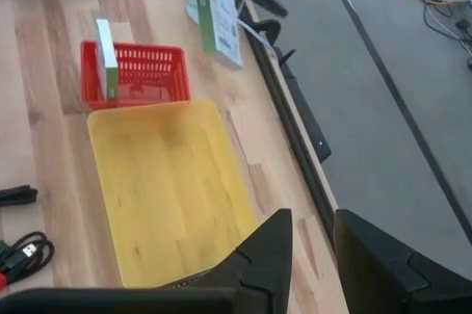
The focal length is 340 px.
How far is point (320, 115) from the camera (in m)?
1.869
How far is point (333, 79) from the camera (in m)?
2.024
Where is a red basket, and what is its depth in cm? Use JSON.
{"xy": [152, 63], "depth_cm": 57.6}
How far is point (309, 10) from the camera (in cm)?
221.7
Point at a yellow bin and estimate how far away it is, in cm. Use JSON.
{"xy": [175, 195], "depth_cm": 52.3}
